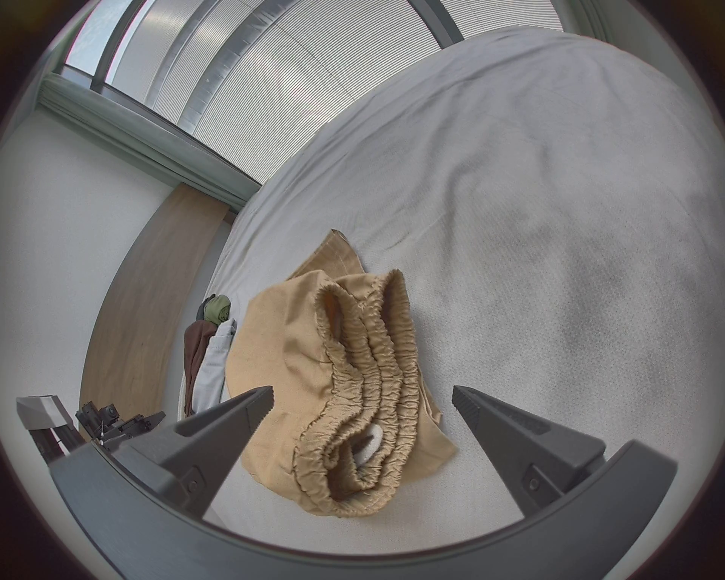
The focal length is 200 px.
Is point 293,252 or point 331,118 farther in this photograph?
point 331,118

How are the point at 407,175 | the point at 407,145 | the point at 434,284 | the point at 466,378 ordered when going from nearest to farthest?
the point at 466,378
the point at 434,284
the point at 407,175
the point at 407,145

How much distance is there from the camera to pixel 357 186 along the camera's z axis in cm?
27.5

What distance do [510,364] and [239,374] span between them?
233 mm

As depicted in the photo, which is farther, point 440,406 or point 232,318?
point 232,318

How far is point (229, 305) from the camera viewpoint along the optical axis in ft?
1.542

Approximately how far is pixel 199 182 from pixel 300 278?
4.449 feet

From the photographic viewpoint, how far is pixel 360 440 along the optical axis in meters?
0.100

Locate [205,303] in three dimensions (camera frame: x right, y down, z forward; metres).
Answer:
(-0.496, 0.040, 0.521)

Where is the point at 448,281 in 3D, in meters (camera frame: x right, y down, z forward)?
(0.063, -0.006, 0.137)

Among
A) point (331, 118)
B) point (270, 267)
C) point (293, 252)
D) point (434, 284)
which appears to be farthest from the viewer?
point (331, 118)

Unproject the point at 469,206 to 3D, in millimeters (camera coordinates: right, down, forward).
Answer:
(90, -70, 145)

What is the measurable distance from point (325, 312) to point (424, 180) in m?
0.173

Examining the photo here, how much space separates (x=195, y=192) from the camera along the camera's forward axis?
3.133 ft

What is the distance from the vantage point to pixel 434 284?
14.3 centimetres

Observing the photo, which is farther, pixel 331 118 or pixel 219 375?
pixel 331 118

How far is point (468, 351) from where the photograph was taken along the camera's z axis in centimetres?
11.1

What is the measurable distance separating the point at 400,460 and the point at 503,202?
0.629ft

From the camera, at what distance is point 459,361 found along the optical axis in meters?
0.112

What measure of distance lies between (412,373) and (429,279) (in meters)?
0.072

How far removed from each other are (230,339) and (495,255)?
1.594 ft

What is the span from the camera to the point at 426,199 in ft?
0.584

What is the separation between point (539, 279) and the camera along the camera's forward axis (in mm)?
94
